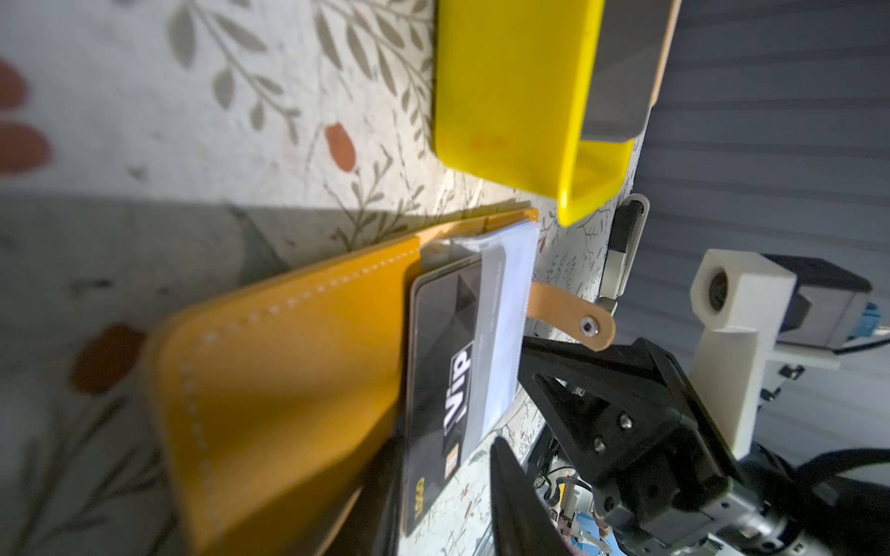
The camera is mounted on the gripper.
Prompt: The yellow tray @ (517, 49) doesn't move. Which direction in the frame, up or down, does the Vip credit card have to travel to reach it?
Response: Up.

Prompt: The yellow tray @ (517, 49) right or left of gripper?
Response: Right.

Prompt: Suppose the gripper extends 3 centimetres forward. Do the fingertips end up beyond the point level with the yellow tray @ (517, 49)? (yes/no)
Response: Yes.

